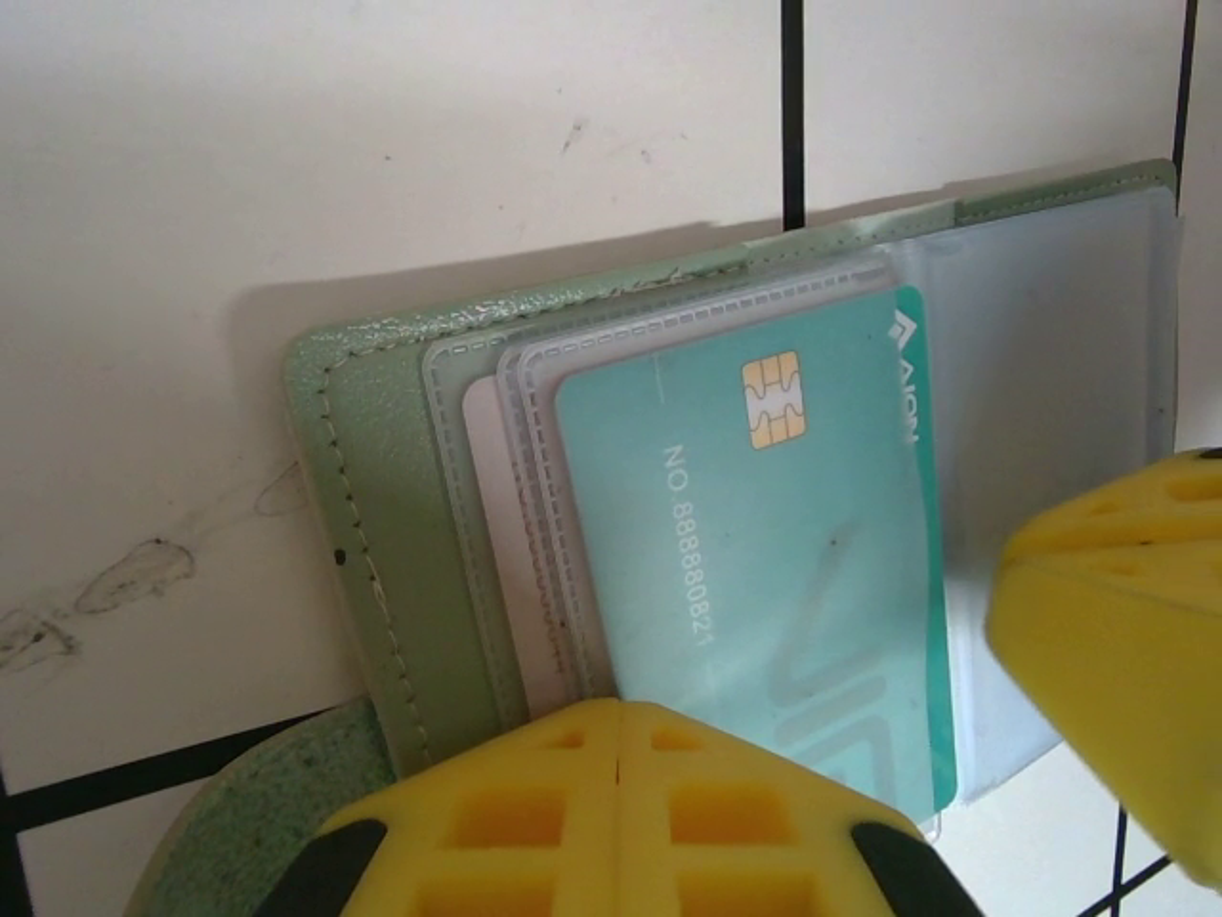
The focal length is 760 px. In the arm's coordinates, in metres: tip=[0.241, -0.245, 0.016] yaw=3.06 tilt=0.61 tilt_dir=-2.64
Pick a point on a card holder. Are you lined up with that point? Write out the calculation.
Card holder: pixel (373, 514)
Spot straight below the gripper: (589, 712)
Gap right in the image ~ -0.028 m
Gap up in the image ~ 0.030 m
Image right, in the arm's axes = (cos(yaw), sin(yaw)) = (cos(3.06), sin(3.06)) = (-0.997, 0.082)
Image up, in the arm's axes = (-sin(yaw), cos(yaw)) = (-0.082, -0.997)
Move = gap right * image right + gap up * image up = -0.028 * (-0.997, 0.082) + 0.030 * (-0.082, -0.997) = (0.025, -0.032) m
Goal = tip + move = (0.241, -0.245) + (0.025, -0.032) = (0.266, -0.277) m
Length of the move = sqrt(0.025**2 + (-0.032)**2) = 0.041 m
Lined up (within 0.02 m)? 0.041 >= 0.02, so no
